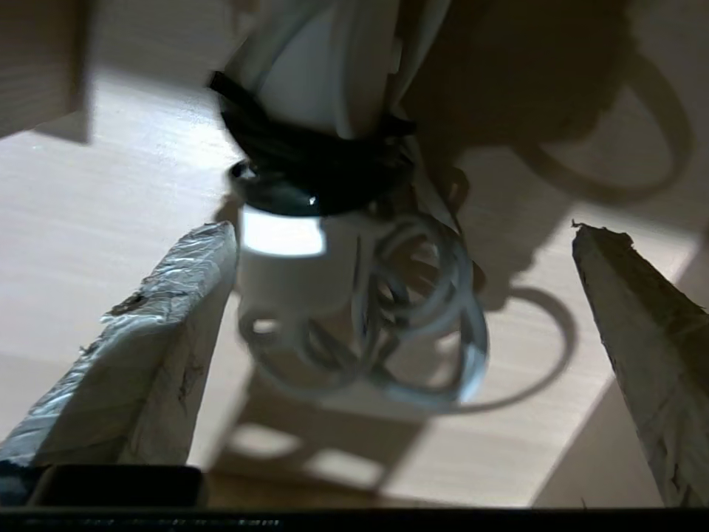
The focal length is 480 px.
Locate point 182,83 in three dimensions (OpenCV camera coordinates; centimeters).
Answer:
(-6.6, -6.9, 18.1)

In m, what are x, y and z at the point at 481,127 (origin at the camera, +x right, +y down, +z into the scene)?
(0.051, -0.055, 0.187)

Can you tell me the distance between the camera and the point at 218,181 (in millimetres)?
199

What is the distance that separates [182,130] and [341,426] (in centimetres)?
16.5

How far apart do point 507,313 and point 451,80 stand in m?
0.11

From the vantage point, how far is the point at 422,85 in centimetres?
17.9

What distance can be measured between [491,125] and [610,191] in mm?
63

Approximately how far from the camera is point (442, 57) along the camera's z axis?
17.5cm

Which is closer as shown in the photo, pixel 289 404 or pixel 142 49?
pixel 142 49

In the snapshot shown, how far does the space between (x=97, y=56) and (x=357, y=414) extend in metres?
0.20

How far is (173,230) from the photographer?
20.6 centimetres

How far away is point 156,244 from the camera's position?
207mm

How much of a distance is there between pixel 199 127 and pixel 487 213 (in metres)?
0.12

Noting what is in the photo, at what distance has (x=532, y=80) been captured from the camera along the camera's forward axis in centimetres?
18.0

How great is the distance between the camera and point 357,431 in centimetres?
25.3

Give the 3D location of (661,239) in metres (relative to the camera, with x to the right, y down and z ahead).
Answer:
(0.140, -0.012, 0.209)

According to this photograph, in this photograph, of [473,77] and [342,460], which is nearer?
[473,77]

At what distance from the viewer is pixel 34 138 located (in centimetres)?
18.6

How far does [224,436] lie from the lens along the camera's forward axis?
25.4 centimetres

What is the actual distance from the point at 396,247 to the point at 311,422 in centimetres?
11.9
